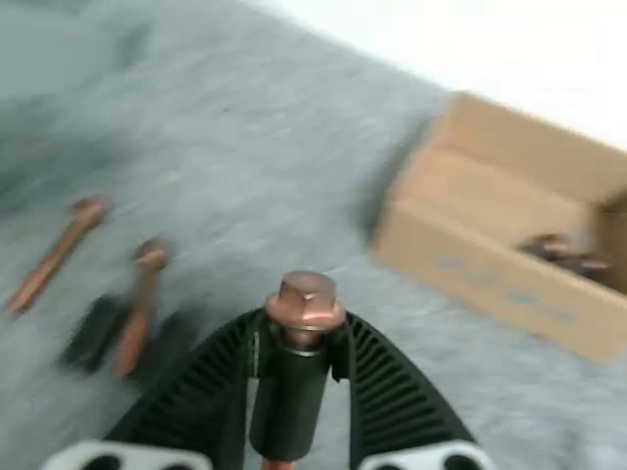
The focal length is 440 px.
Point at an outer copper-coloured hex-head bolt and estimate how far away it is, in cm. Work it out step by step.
Location: (90, 210)
Opposite edges: (7, 305), (99, 199)
Size in the image = sqrt((99 - 7)^2 + (305 - 199)^2) = 140 px
Real size ≈ 7.5 cm
Distance from the camera = focal length * real size / size in the image = 440 * 7.5 / 140 = 23.6 cm
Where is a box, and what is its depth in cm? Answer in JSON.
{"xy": [497, 178], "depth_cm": 35.4}
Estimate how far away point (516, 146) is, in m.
0.341
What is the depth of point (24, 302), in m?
0.220
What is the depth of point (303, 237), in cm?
28.3
